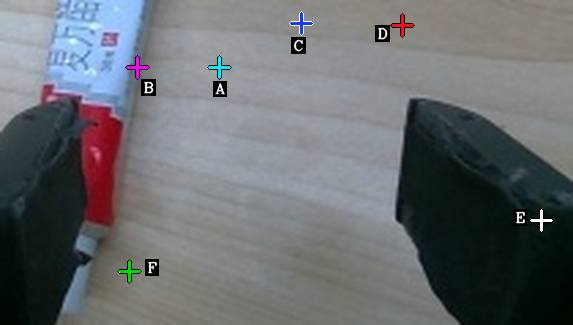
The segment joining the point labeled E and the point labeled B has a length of 96 millimetres.
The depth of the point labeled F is 135 millimetres.
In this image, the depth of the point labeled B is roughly 137 millimetres.
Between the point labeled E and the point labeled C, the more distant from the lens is the point labeled C.
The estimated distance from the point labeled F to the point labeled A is 55 millimetres.
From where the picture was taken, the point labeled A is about 149 millimetres away.
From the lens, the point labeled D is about 158 millimetres away.
